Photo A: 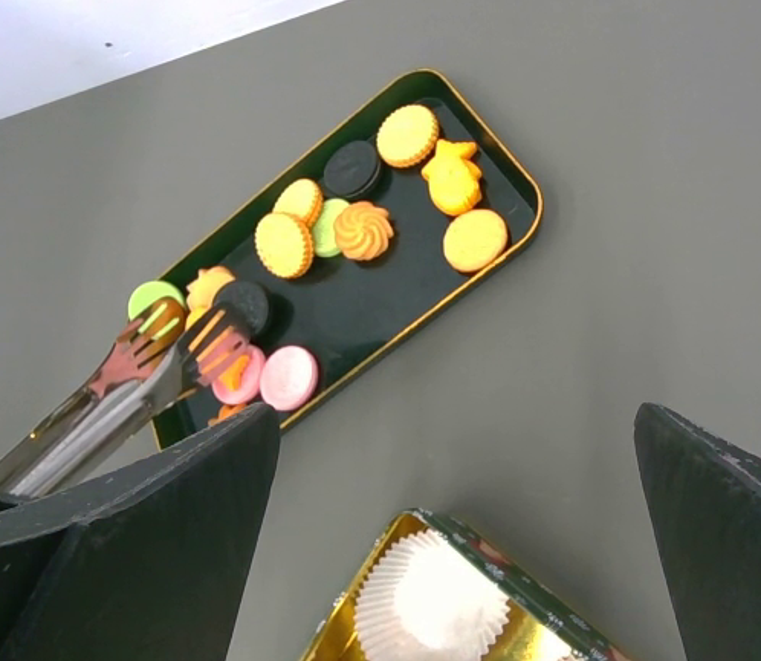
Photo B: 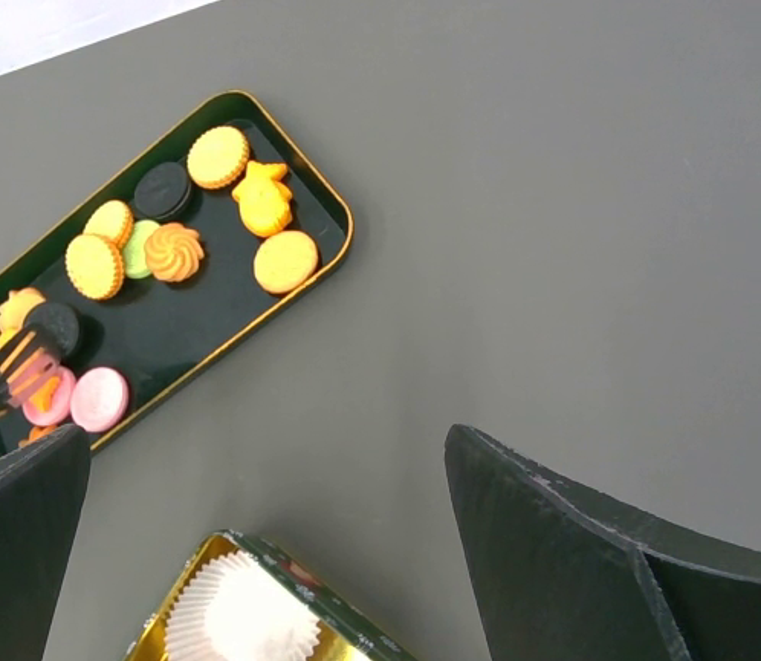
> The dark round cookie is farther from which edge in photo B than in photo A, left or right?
right
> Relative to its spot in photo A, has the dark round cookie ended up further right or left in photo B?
left
